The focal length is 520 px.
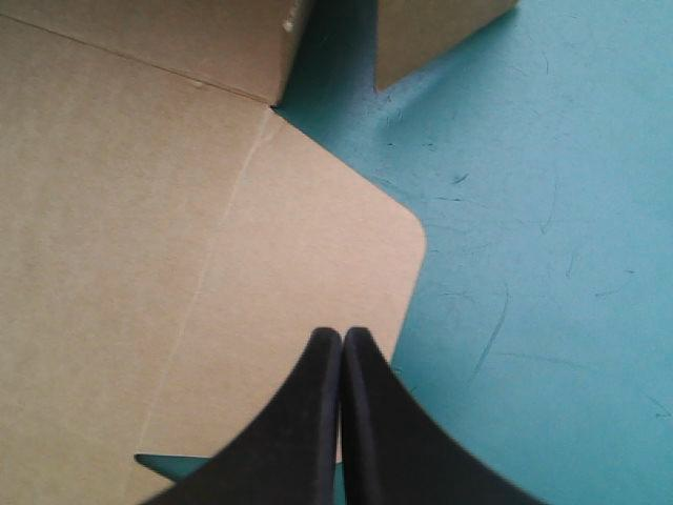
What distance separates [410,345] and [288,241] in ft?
0.253

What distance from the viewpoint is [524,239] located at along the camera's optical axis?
24.9cm

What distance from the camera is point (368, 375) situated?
9.5 cm

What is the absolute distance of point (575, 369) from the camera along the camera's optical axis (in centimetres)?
23.8

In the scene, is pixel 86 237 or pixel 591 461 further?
pixel 86 237

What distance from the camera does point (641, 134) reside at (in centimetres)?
25.4

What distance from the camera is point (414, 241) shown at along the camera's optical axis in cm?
25.2

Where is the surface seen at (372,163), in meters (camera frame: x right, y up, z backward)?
(0.019, 0.032, -0.261)

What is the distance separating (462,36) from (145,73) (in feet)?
0.542

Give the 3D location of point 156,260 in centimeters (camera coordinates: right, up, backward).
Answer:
(-8.9, -1.6, -25.9)

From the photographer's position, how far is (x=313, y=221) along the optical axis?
25.7cm

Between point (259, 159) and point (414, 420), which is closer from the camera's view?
point (414, 420)

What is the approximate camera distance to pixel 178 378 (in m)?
0.249

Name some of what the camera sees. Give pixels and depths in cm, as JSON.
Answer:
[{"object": "lid", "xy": [126, 210], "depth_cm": 26.5}, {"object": "cover", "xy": [305, 242], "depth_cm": 25.6}]

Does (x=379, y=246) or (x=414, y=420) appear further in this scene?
(x=379, y=246)

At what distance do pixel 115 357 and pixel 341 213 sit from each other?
13.0 cm

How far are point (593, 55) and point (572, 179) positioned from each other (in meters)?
0.065

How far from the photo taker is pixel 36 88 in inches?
11.00
